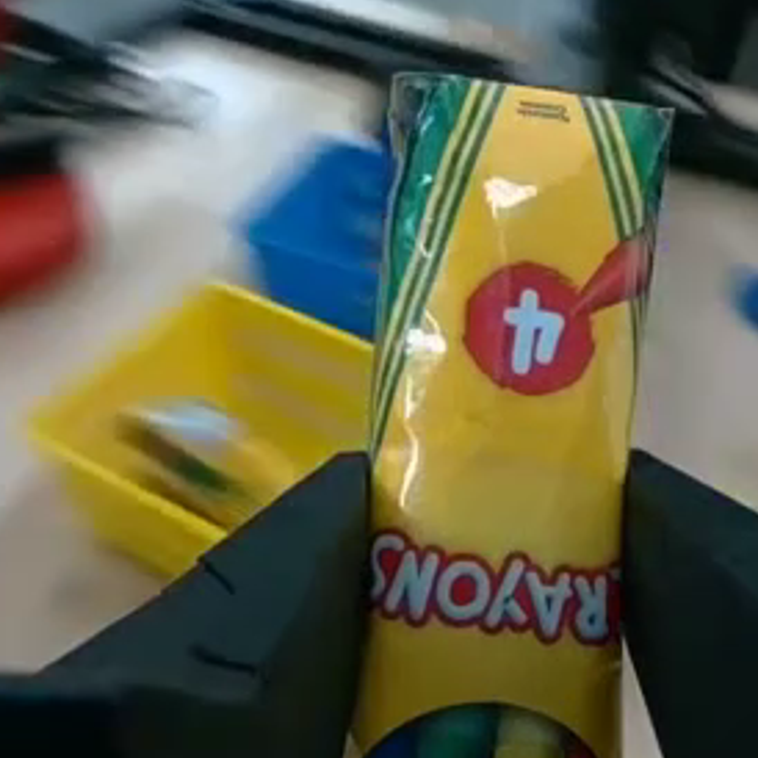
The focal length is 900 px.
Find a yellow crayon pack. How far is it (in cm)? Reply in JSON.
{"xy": [529, 164], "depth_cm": 10.6}
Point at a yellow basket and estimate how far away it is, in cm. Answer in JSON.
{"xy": [233, 355], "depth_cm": 39.6}
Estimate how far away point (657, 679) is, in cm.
8.9
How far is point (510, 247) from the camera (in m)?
0.102
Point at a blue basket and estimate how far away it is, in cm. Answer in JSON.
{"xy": [308, 217], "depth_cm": 48.5}
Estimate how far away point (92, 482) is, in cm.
30.6
